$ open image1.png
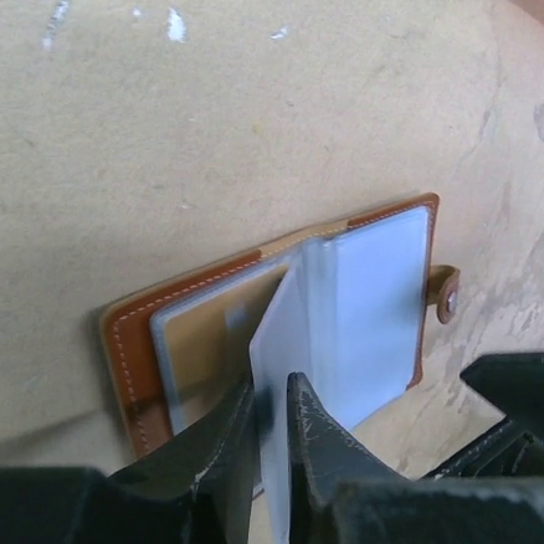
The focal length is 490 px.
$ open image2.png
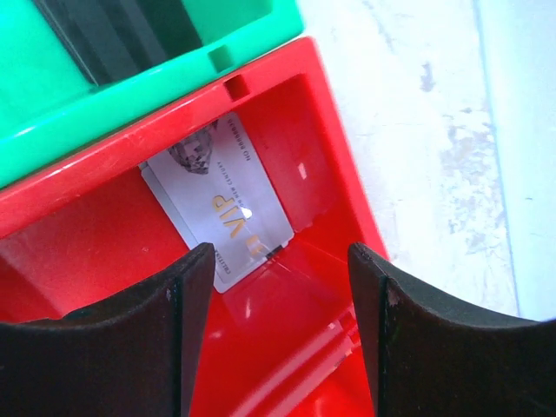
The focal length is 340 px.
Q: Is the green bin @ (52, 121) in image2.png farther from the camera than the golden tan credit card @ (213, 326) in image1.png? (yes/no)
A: no
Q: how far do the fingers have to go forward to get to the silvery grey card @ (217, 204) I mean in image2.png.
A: 0.043 m
